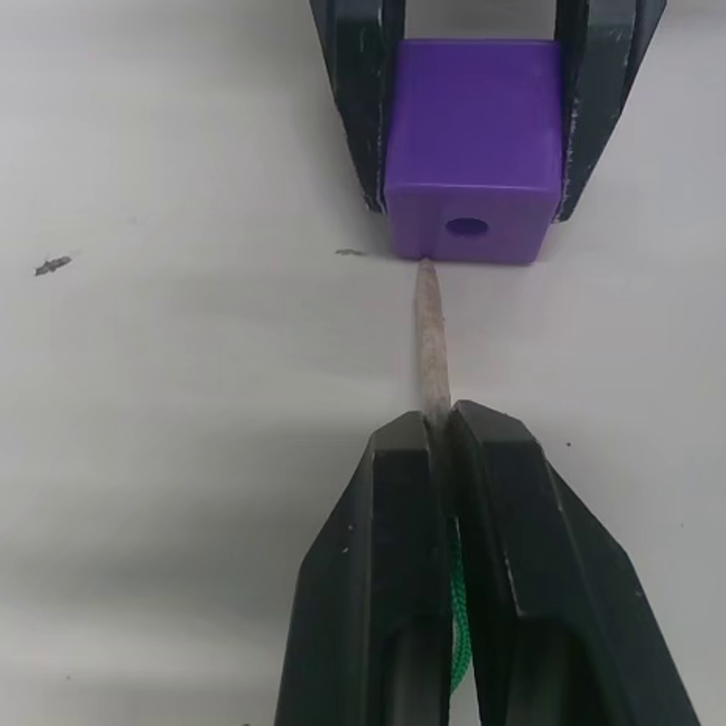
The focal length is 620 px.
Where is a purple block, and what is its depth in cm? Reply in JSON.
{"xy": [473, 162], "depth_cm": 9.8}
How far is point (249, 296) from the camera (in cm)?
12.4
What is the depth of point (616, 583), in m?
0.062
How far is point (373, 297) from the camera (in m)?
0.123
